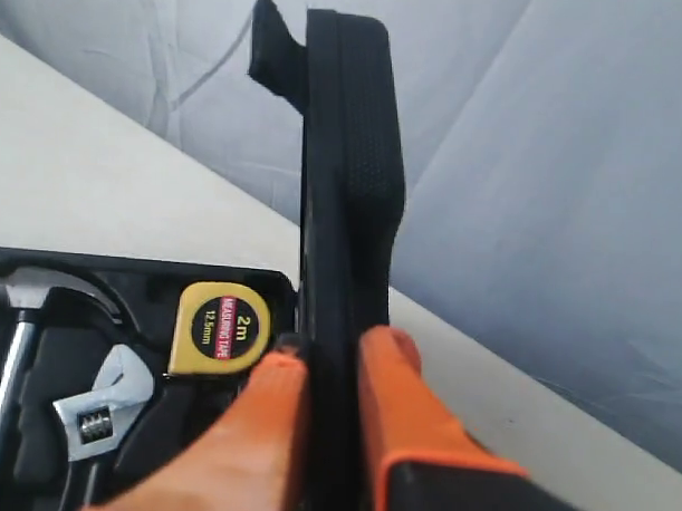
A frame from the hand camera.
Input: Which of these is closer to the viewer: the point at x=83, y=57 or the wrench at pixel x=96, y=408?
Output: The wrench at pixel x=96, y=408 sits closer.
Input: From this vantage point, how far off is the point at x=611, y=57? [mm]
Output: It's about 273 mm away.
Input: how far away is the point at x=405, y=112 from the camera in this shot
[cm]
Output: 37.5 cm.
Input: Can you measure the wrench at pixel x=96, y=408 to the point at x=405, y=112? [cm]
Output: About 26.2 cm apart.
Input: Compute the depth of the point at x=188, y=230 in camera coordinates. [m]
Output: Estimated at 0.380 m.
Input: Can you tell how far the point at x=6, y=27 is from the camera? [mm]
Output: 502 mm, roughly.
